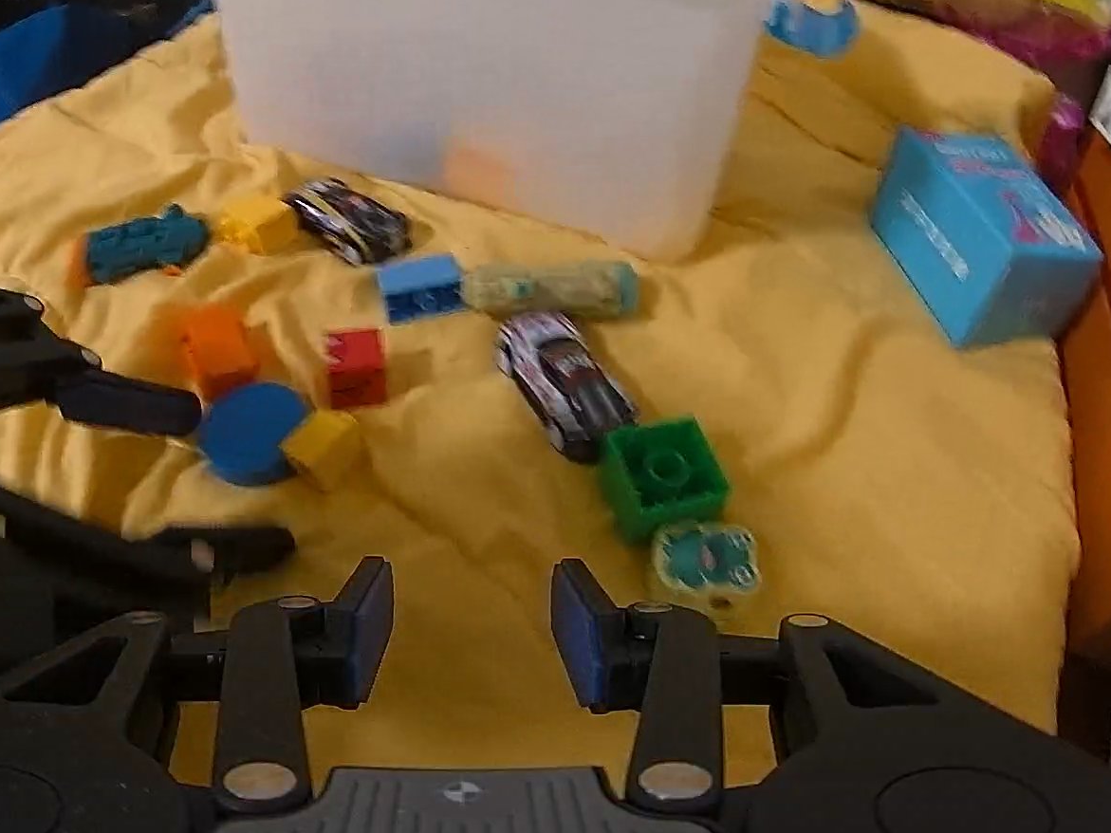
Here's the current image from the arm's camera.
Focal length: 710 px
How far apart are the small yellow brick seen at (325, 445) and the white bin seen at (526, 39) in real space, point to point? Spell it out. One hundred sixty-five millimetres.
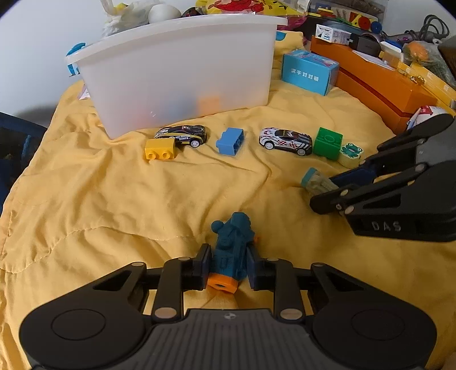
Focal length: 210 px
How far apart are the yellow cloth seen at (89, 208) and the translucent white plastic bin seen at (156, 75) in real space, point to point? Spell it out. One hundred sixty-four millimetres.
